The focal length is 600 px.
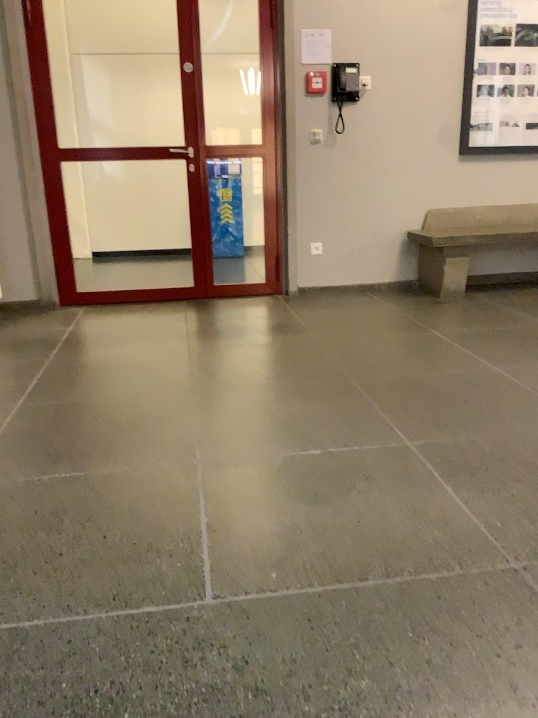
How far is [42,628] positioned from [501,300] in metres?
3.73

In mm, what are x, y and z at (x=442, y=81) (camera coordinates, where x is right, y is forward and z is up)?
(1265, 4316, 1950)

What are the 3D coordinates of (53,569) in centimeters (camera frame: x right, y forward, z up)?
(-52, 144, -53)

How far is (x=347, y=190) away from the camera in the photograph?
14.6ft

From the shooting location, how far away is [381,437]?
2129 millimetres

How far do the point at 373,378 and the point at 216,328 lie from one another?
130 centimetres

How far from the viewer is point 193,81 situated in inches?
163

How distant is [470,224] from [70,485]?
348cm

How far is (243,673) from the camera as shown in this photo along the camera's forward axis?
113 cm

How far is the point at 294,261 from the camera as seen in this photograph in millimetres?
4559

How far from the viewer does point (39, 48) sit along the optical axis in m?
3.89

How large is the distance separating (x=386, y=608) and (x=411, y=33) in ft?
13.5

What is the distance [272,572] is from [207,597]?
167 millimetres

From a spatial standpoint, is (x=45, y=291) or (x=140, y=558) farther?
(x=45, y=291)

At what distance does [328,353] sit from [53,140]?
2.48 metres

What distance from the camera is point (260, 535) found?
1.56m

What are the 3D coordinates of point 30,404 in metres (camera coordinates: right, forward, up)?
(-1.01, 2.55, -0.23)

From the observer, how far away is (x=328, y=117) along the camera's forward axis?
4266mm

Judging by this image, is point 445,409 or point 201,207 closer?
point 445,409

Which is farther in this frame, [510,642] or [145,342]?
[145,342]

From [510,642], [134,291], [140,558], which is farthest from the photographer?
[134,291]

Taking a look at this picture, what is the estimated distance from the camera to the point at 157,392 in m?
2.62

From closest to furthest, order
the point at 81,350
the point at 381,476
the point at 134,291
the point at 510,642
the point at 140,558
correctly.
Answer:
1. the point at 510,642
2. the point at 140,558
3. the point at 381,476
4. the point at 81,350
5. the point at 134,291
